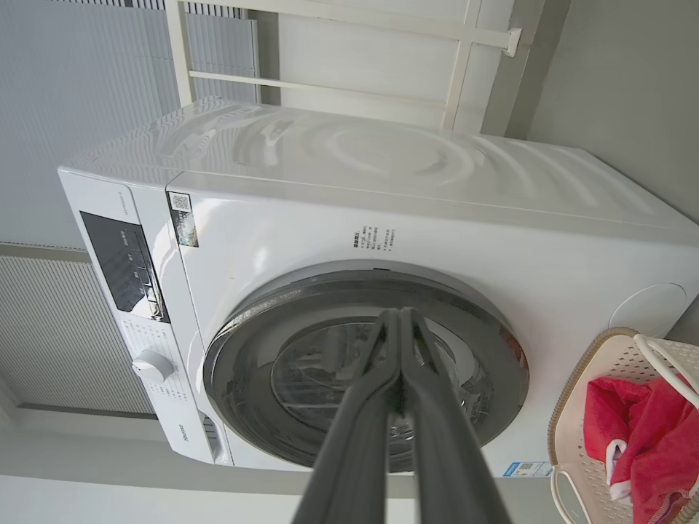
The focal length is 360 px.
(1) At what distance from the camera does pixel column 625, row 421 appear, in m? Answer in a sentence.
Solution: Seen from the camera, pixel column 625, row 421 lies at a depth of 0.451 m.
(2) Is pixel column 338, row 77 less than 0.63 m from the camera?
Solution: no
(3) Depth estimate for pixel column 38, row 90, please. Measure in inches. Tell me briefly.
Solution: Pixel column 38, row 90 sits 49.8 in from the camera.
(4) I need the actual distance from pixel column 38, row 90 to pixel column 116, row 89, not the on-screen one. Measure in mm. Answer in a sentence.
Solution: In the real scene, pixel column 38, row 90 and pixel column 116, row 89 are separated by 266 mm, point to point.
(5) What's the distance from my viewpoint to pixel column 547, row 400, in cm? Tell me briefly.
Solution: The depth of pixel column 547, row 400 is 52.0 cm.
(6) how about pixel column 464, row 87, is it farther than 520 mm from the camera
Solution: yes
